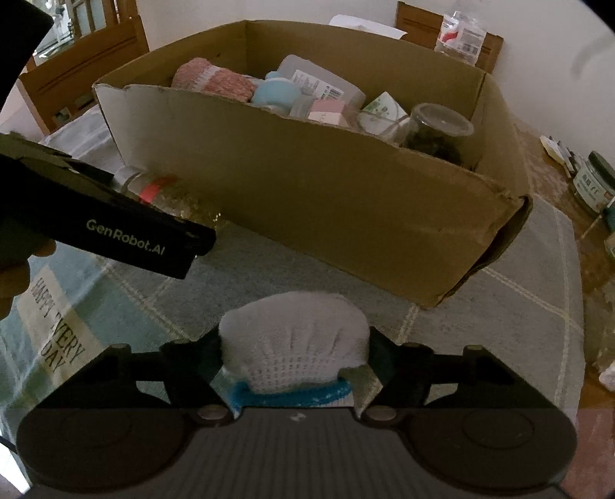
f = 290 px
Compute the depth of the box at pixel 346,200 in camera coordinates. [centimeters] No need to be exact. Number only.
13
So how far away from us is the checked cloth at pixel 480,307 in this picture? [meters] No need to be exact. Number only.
0.17
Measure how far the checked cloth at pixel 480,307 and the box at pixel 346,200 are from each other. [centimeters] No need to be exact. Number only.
13
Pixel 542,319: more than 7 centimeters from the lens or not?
Yes.
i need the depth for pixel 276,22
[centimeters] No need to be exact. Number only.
24
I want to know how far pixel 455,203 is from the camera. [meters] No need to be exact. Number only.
0.10
